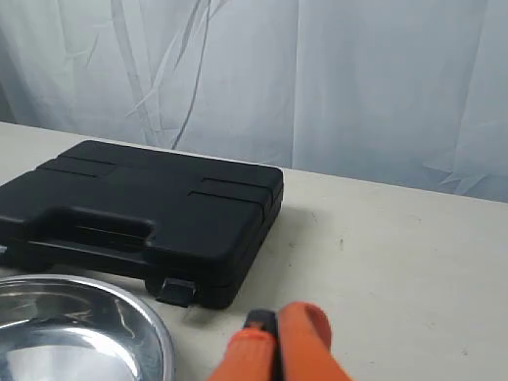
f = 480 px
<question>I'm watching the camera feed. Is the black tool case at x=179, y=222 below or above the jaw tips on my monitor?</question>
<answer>Above</answer>
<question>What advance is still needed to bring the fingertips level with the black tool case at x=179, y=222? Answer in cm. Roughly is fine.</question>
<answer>Around 32 cm</answer>
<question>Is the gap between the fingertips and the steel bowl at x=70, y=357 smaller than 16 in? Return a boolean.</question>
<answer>True</answer>
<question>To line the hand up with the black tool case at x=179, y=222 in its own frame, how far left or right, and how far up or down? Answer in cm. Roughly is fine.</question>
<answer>9 cm left, then 9 cm down</answer>
